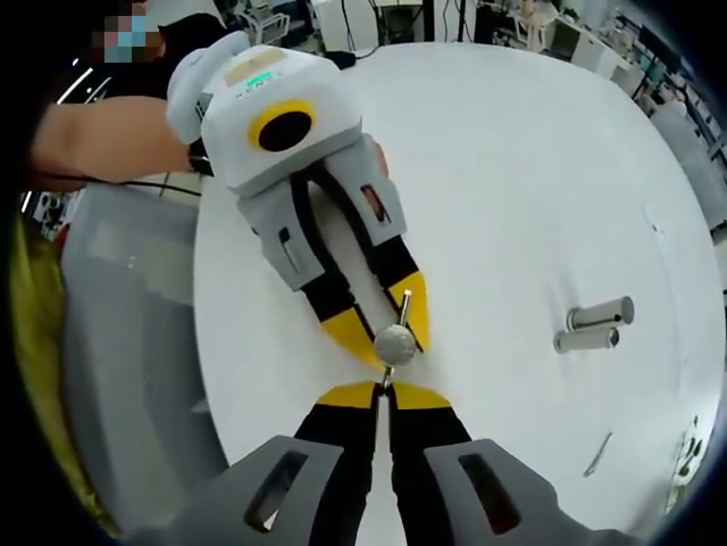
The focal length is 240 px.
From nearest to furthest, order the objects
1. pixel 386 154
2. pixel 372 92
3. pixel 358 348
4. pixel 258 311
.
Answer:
pixel 358 348, pixel 258 311, pixel 386 154, pixel 372 92

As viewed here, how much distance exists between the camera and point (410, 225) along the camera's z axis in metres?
0.188

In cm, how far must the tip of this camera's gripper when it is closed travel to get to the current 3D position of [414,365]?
4.1

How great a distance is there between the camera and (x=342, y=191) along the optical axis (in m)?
0.120

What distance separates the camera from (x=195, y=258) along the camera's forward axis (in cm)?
20.6

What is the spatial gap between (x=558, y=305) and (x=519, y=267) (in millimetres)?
48

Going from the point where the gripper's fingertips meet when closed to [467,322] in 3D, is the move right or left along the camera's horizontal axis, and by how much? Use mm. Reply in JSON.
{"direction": "right", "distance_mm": 62}

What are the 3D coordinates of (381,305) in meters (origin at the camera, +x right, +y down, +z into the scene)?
(0.004, 0.020, 0.173)

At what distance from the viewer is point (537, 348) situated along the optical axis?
0.151 m

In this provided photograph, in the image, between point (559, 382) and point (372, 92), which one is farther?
point (372, 92)

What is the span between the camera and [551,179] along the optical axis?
7.37 inches

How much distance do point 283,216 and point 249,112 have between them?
6.5cm

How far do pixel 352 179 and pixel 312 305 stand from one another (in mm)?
69

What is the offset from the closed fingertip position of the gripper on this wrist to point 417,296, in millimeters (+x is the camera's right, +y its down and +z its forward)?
(19, -52, 7)

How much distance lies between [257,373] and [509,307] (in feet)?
0.672

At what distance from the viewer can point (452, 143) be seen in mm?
208

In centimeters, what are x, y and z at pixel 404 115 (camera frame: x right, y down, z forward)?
(3.3, -18.3, 22.6)

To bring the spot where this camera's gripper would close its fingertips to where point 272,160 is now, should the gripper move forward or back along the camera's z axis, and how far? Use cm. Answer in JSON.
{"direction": "back", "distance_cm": 4.5}

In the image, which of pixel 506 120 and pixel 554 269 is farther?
pixel 506 120

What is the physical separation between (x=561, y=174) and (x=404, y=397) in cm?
26.9

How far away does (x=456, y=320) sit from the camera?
0.165m

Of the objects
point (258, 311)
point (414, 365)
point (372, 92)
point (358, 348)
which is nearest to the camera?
point (358, 348)

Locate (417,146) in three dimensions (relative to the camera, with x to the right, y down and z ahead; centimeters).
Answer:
(4.1, -13.0, 21.0)

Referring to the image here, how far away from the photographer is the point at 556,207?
0.179 m

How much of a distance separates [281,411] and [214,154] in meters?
0.177

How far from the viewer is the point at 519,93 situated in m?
0.230

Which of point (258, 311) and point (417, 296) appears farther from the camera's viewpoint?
point (258, 311)
